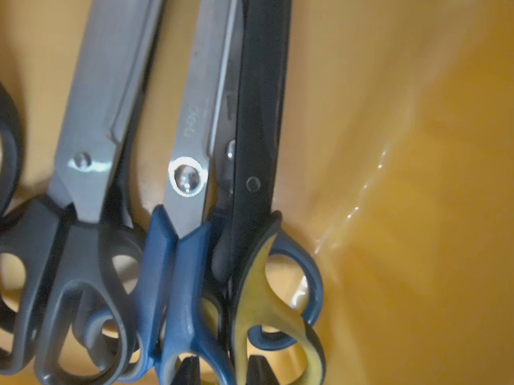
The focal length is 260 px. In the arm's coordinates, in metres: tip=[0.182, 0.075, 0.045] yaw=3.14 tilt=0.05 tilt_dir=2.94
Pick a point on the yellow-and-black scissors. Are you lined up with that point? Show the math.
Yellow-and-black scissors: pixel (266, 294)
Spot straight below the gripper: (228, 354)
Offset right in the picture ≈ 0.014 m
Offset up in the picture ≈ 0.020 m
Picture right, in the arm's axes = (cos(yaw), sin(yaw)) = (cos(3.14), sin(3.14)) = (-1.000, 0.002)
Picture up, in the arm's axes = (-sin(yaw), cos(yaw)) = (-0.002, -1.000)
Move = offset right × picture right + offset up × picture up = 0.014 × (-1.000, 0.002) + 0.020 × (-0.002, -1.000) = (-0.014, -0.020) m
New position = tip + move = (0.182, 0.075) + (-0.014, -0.020) = (0.168, 0.055) m
Distance to move = √((-0.014)² + (-0.020)²) = 0.024 m
Lined up (within 0.02 m)? 0.024 ≥ 0.02, so no
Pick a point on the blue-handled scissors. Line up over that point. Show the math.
Blue-handled scissors: pixel (184, 278)
Spot straight below the gripper: (228, 354)
Offset right in the picture ≈ -0.014 m
Offset up in the picture ≈ 0.030 m
Picture right, in the arm's axes = (cos(yaw), sin(yaw)) = (cos(3.14), sin(3.14)) = (-1.000, 0.002)
Picture up, in the arm's axes = (-sin(yaw), cos(yaw)) = (-0.002, -1.000)
Move = offset right × picture right + offset up × picture up = -0.014 × (-1.000, 0.002) + 0.030 × (-0.002, -1.000) = (0.014, -0.030) m
New position = tip + move = (0.182, 0.075) + (0.014, -0.030) = (0.196, 0.045) m
Distance to move = √(0.014² + (-0.030)²) = 0.033 m
Lined up before the move (within 0.02 m)? 0.033 ≥ 0.02, so no
